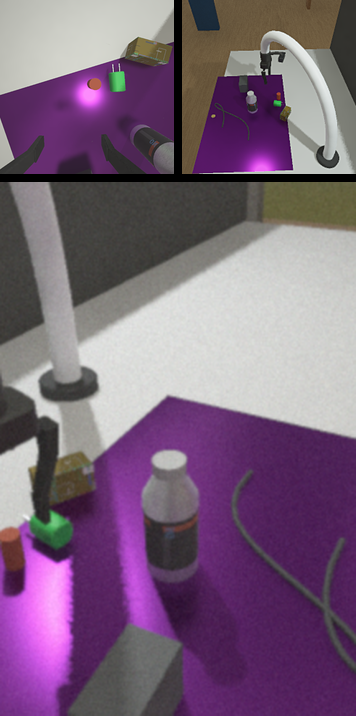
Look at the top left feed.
Roughly how far is the box seen at (148, 52) from the charger seen at (117, 80) in the actual scene?
=> 7.2 cm.
What distance is the cylinder seen at (94, 83) from the camera at?
=> 20.1 cm.
How far into the scene is the charger seen at (117, 80), counting from the camera?
=> 21.6 cm.
Is the bottle seen at (162, 151) nearer than 30 cm to the camera or not?
=> Yes.
Guess how far the spot at (66, 6) is from the lens.
=> 22.8 cm.
From where this photo was taken, how far away is the box seen at (148, 52)?
=> 20.9 cm.
quick q: the spot at (96, 144) under 40 cm from the cam?
=> Yes.
closest to cam between the spot at (91, 88) and the spot at (97, 150)?
=> The spot at (91, 88).
